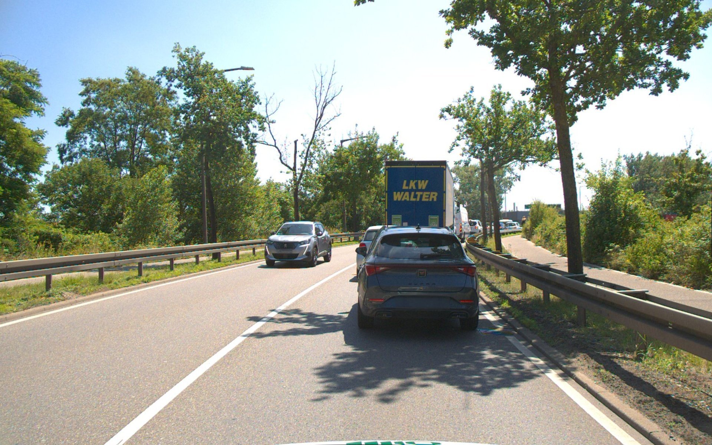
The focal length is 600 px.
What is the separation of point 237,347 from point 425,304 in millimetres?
2412

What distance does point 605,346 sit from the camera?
669cm

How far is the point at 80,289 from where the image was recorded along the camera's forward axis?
12.5m

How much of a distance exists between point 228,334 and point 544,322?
4378 millimetres

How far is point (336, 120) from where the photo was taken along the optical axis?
34.7m

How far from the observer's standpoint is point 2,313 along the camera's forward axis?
9106 mm

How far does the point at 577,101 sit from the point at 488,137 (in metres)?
9.39

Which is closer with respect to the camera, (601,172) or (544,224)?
(601,172)

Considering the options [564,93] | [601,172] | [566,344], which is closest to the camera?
[566,344]

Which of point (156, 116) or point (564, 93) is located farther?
point (156, 116)

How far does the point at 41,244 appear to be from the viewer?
27.2 metres

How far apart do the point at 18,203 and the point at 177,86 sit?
33.7ft

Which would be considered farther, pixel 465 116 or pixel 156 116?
pixel 156 116

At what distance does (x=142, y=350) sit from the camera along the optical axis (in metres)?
7.11

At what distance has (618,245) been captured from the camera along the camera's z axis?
17.5m

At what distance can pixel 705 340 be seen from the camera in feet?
14.8

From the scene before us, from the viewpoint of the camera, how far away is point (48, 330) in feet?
27.2

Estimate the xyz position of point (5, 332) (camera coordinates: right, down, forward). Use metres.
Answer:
(-4.79, 1.46, 8.06)

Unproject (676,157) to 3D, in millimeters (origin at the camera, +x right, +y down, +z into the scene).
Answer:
(12615, -2363, 24002)

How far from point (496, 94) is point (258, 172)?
22621 mm

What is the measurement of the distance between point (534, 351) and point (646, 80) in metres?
6.03

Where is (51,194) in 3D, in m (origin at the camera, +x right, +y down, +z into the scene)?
(-18.66, -1.38, 35.98)

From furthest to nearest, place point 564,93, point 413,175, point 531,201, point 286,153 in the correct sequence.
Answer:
point 531,201, point 286,153, point 413,175, point 564,93
